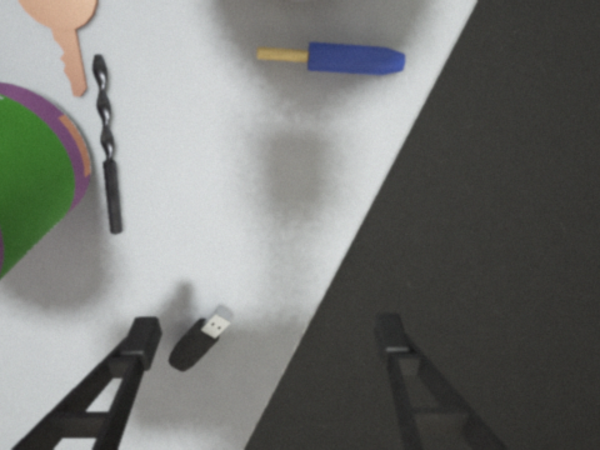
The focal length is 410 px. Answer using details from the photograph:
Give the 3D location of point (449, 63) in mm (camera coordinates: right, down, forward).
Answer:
(274, -297, 747)

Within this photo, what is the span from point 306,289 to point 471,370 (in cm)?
109.9

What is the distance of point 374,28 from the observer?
0.143 m

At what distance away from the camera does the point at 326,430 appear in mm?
1182

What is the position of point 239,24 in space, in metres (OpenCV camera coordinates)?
(-0.021, -0.069, 0.139)

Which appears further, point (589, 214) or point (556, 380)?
point (556, 380)

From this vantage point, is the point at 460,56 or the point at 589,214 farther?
the point at 589,214

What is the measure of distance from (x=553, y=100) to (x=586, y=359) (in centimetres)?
76.1

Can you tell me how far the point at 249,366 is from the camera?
21.1 cm

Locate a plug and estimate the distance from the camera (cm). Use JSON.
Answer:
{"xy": [199, 340], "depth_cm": 18.5}

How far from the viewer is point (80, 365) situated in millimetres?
202

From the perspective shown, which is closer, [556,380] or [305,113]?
[305,113]

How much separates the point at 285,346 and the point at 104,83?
0.143 metres

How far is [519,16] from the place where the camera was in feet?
2.365

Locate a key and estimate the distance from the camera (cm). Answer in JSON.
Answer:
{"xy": [65, 33], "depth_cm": 13.4}

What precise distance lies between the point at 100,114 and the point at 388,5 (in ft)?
0.356

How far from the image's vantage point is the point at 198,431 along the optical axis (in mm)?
230

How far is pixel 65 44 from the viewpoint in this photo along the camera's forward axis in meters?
0.135

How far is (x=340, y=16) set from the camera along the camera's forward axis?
14.0 cm
